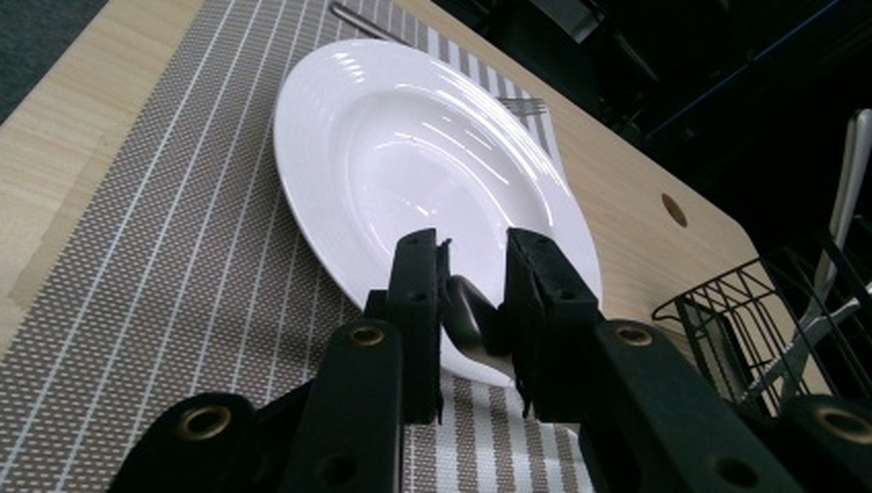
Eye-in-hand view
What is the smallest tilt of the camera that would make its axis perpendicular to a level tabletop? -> About 49 degrees.
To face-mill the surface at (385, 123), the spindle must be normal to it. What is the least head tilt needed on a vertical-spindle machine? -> About 39 degrees.
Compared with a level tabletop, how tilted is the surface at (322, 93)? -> About 19 degrees.
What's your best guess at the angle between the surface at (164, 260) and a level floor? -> About 1 degree.
